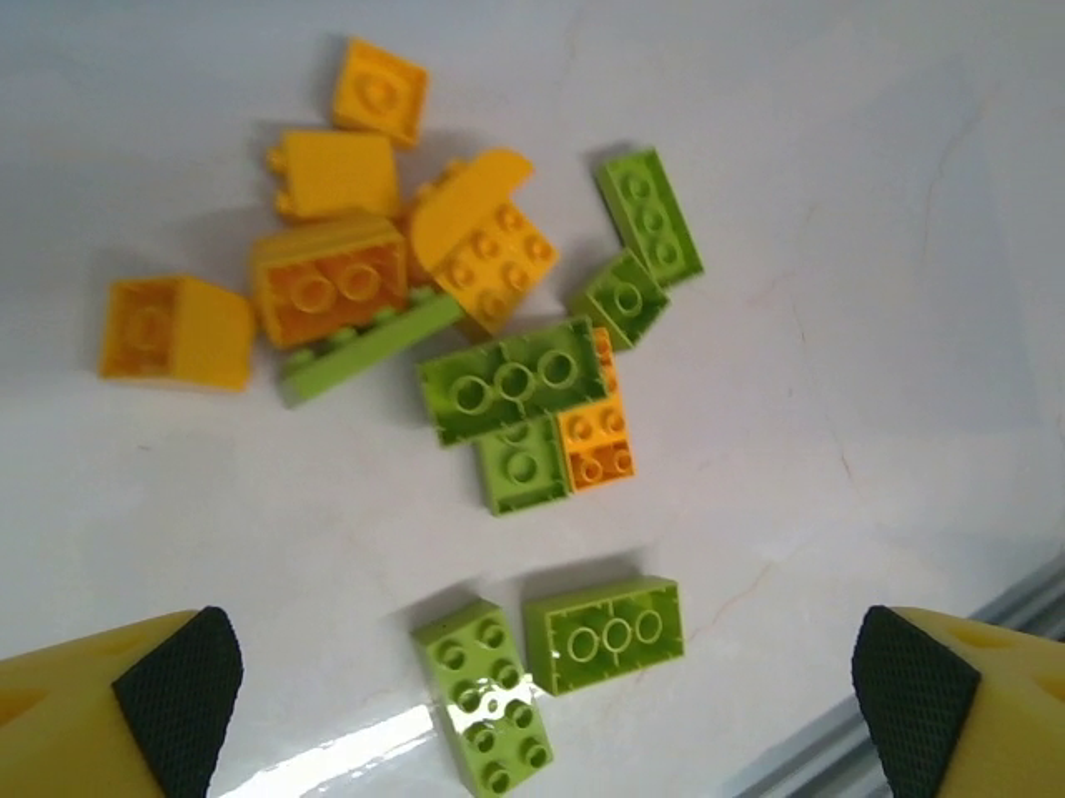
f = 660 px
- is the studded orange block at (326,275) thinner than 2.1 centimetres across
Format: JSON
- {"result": false}
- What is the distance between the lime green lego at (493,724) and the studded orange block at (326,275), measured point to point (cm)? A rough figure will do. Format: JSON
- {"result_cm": 17}
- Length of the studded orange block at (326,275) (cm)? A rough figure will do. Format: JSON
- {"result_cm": 5}
